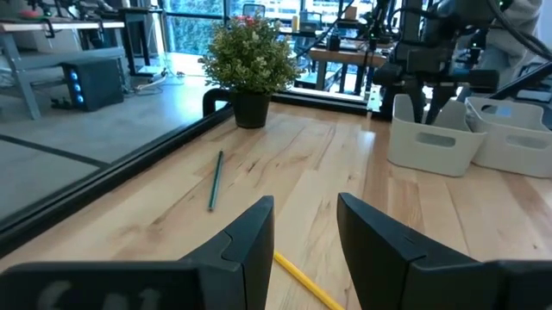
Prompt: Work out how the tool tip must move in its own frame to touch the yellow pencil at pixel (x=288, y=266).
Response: left by 0.1 cm, then down by 14.3 cm, then forward by 13.0 cm

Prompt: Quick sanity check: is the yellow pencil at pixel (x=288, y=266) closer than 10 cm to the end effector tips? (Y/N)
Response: N

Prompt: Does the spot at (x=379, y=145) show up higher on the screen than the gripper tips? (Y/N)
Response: Y

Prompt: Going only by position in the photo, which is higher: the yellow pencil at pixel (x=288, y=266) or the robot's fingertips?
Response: the robot's fingertips

